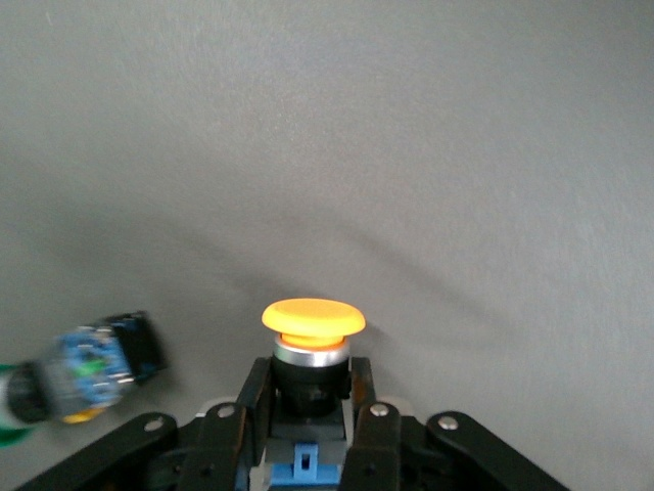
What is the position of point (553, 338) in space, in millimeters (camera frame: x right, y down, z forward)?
(103, 42, 181)

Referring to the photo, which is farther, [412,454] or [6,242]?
[6,242]

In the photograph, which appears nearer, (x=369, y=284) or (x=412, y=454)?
(x=412, y=454)

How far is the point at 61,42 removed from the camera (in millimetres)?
200

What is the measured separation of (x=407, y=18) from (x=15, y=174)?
213mm

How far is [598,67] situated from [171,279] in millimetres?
223

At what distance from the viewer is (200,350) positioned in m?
0.199

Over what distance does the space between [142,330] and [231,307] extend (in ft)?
0.148

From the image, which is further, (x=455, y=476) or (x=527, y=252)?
(x=527, y=252)

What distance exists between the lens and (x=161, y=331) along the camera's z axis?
0.658 feet

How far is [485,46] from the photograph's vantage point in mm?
179

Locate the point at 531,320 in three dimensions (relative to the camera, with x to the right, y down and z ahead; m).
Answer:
(0.093, 0.034, 0.182)

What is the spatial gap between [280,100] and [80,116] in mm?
105

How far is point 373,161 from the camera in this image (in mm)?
186

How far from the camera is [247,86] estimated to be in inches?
7.52

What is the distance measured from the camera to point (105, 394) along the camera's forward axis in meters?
0.175

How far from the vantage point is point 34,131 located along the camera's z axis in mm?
204

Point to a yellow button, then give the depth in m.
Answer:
(312, 333), 0.140 m
